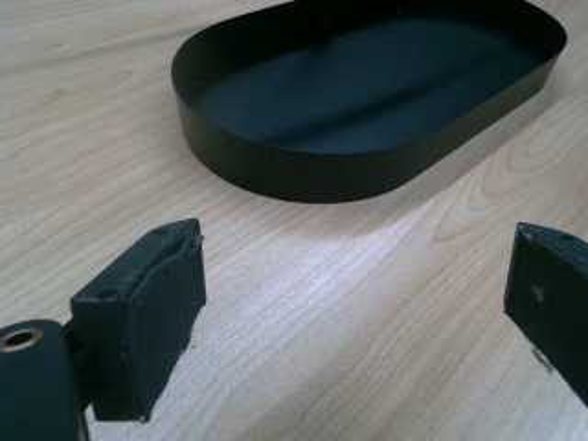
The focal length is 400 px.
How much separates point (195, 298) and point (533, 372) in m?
0.123

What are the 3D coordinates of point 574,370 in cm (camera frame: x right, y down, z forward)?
(5.2, 2.8, 7.1)

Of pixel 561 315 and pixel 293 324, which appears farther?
pixel 293 324

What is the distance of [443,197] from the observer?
198 mm

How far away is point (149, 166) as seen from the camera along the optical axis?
8.15 inches

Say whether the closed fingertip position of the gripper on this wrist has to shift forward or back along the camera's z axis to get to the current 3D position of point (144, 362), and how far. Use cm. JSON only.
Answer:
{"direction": "back", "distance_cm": 4.0}

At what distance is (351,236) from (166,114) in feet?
0.444

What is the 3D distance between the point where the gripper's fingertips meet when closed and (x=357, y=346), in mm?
50

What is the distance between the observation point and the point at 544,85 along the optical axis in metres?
0.280

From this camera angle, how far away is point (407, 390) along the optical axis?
134 mm

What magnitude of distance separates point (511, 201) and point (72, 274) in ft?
0.671

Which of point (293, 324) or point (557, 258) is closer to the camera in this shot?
point (557, 258)

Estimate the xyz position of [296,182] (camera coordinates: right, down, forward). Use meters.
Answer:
(0.001, -0.017, 0.183)

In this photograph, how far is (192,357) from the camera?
0.462ft

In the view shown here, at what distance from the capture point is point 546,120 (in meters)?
0.249

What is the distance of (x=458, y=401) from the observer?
0.132 metres

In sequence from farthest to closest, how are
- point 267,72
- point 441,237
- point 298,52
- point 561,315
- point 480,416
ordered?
point 298,52
point 267,72
point 441,237
point 480,416
point 561,315

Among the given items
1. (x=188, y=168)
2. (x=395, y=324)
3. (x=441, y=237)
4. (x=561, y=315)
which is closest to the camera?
(x=561, y=315)

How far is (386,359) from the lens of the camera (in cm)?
14.1

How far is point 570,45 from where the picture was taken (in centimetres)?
33.0

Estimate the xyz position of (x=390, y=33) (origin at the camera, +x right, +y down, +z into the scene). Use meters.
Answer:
(0.080, -0.154, 0.325)

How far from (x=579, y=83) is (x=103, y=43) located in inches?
13.90

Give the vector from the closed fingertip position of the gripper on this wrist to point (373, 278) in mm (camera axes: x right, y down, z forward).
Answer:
(17, 16, 51)

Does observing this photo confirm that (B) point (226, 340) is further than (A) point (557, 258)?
Yes

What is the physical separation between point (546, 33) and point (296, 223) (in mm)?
267

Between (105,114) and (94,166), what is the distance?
46mm

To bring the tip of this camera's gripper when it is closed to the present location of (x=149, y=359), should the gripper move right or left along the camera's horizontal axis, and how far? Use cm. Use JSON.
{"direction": "left", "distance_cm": 4.3}
